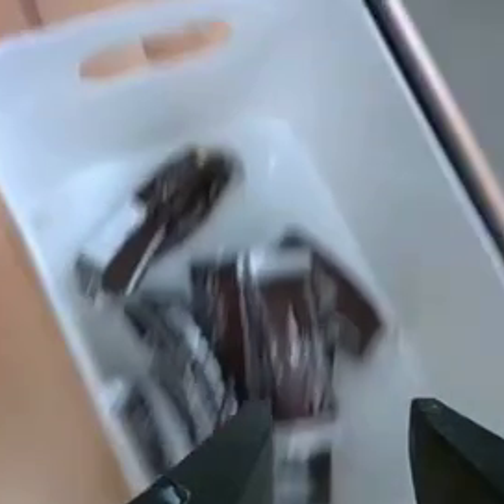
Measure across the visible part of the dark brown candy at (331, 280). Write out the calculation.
Actual size ~ 5.4 cm
Edges: (307, 237), (369, 349)
Apparent size = sqrt((369 - 307)**2 + (349 - 237)**2) = 128 px
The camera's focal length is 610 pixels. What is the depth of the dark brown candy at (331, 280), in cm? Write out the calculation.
Distance = focal length * actual size / apparent size = 610 * 5.4 / 128 = 25.7 cm
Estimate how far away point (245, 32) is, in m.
0.221
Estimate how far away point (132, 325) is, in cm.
23.2
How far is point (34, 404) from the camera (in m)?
0.234
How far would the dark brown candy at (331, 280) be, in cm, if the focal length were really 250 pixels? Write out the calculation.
Distance = focal length * actual size / apparent size = 250 * 5.4 / 128 = 10.5 cm
